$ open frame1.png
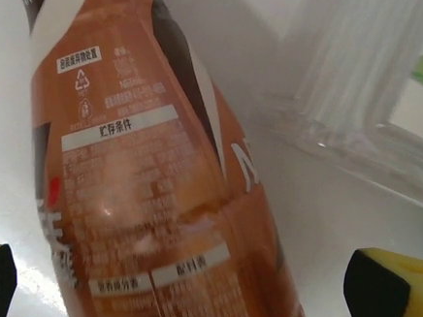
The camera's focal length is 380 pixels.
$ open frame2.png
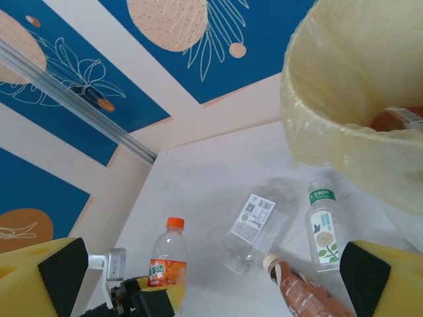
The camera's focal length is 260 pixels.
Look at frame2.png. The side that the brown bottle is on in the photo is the right.
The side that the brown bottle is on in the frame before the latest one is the left.
